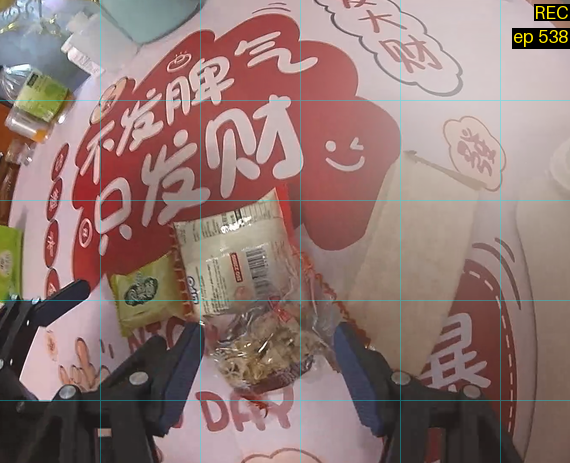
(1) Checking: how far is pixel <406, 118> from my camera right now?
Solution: Roughly 150 mm
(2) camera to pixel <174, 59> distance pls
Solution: Roughly 236 mm
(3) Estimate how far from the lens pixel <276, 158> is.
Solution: Roughly 167 mm
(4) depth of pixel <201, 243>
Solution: Roughly 147 mm
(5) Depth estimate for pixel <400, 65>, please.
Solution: Roughly 160 mm
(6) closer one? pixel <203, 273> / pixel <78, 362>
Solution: Pixel <203, 273>
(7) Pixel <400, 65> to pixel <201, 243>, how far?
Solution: Roughly 199 mm
